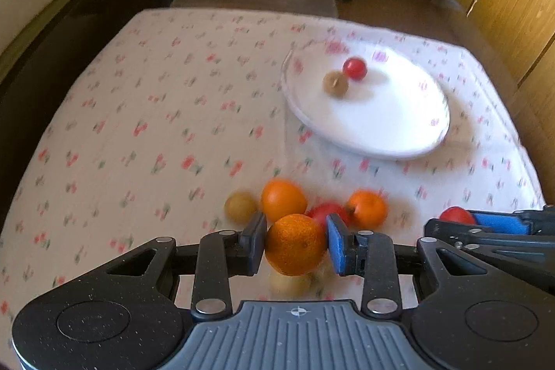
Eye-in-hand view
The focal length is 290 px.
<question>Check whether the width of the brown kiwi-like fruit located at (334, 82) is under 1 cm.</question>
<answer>no</answer>
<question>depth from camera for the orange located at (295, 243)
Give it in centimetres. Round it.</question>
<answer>13 cm</answer>
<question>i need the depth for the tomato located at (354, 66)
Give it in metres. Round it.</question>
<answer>0.32 m</answer>
